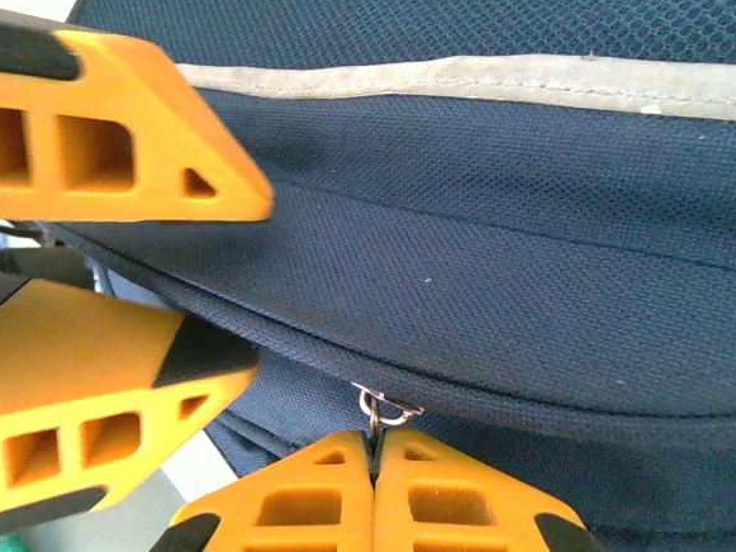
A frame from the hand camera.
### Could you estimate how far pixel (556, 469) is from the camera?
Estimated at 4.3in.

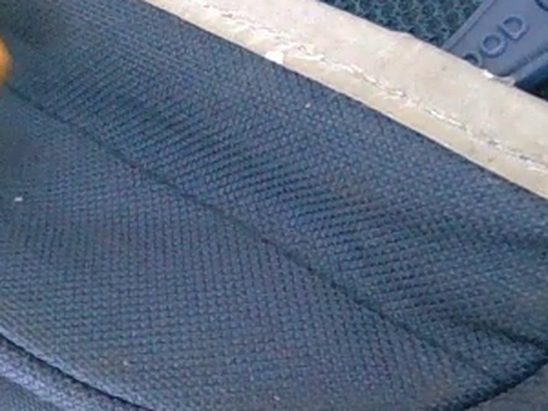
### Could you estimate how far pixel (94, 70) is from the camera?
Estimated at 4.9in.

